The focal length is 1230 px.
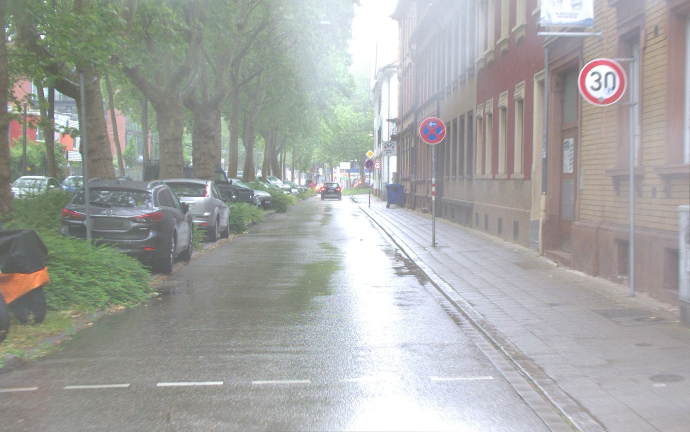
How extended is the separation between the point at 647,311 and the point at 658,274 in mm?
577

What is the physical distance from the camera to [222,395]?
9.54 metres

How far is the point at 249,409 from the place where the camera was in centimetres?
876

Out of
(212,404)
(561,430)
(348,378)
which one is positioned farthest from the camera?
(348,378)

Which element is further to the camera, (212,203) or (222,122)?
(222,122)

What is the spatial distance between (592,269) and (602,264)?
0.57 metres

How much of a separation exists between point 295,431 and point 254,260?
1563 centimetres

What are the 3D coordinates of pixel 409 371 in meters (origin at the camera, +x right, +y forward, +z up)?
(0.58, 10.57, -1.36)

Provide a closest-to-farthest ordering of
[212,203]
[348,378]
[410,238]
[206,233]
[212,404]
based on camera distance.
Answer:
[212,404], [348,378], [206,233], [212,203], [410,238]

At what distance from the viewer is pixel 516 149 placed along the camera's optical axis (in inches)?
1180

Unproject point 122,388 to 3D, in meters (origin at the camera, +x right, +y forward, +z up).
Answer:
(-1.74, 9.76, -1.39)

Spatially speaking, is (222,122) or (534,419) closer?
(534,419)

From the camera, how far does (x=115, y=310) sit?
14.9 m

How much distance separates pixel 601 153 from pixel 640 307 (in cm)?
456

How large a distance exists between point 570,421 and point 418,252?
1901cm

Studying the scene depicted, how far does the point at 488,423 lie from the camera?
8374 mm

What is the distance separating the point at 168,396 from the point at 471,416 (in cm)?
235

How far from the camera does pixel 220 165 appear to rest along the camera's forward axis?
44.4 meters

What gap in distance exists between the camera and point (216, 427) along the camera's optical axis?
8.06m

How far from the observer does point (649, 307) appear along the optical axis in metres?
15.0

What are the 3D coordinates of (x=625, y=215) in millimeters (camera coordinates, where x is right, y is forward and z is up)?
(4067, 17712, -49)

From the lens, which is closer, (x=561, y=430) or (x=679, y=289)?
(x=561, y=430)

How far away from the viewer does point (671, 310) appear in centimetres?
1462
